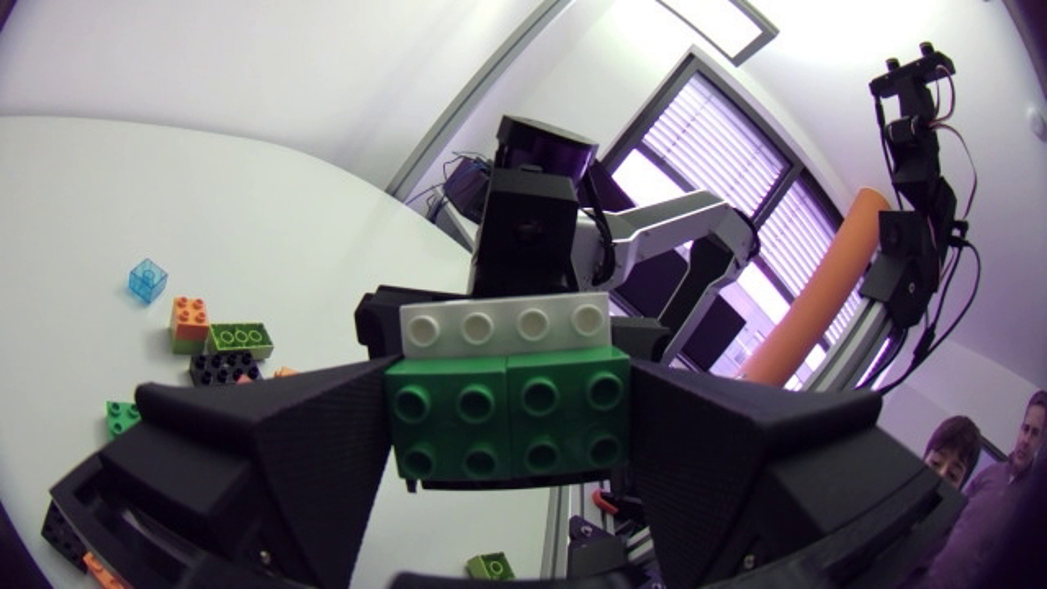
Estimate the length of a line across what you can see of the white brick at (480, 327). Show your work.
True span ≈ 6.5 cm
Endpoints: (400, 333), (608, 320)
Apparent span = √((608 − 400)² + (333 − 320)²) = 208 px
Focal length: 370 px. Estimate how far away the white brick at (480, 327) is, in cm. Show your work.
Depth = focal length × true span / apparent span = 370 × 6.5 / 208 = 11.6 cm
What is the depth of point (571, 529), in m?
0.317
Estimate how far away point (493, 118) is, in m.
2.022
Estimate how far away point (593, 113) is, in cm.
218.2
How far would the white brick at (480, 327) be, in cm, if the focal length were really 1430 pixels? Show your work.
Depth = focal length × true span / apparent span = 1430 × 6.5 / 208 = 44.7 cm
